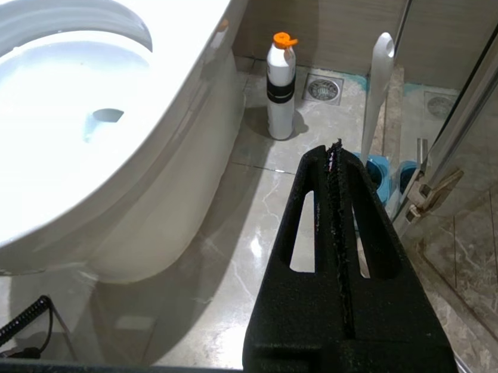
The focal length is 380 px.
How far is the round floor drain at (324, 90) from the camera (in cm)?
98.1
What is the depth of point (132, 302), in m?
0.705
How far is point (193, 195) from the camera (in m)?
0.709
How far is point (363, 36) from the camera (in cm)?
92.7
